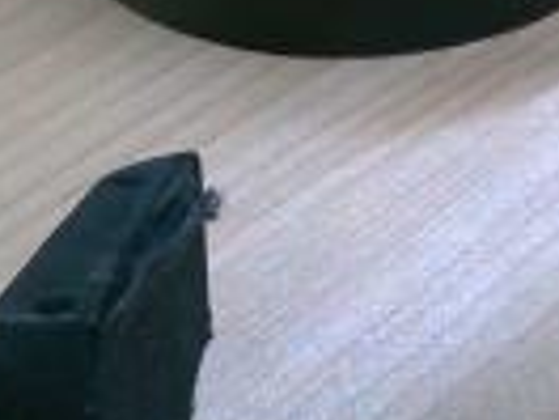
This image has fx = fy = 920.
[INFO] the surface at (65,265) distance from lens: 8 cm.
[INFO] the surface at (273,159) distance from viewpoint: 17 cm.
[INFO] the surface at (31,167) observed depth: 17 cm.
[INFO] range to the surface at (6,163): 17 cm.
